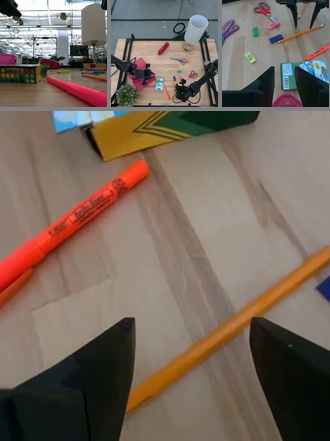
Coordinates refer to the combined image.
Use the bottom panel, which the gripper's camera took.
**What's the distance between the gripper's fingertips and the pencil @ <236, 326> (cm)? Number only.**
3.7

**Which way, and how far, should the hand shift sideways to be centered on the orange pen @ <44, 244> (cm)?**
7.2 left

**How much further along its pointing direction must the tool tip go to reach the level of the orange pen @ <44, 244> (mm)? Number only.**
53

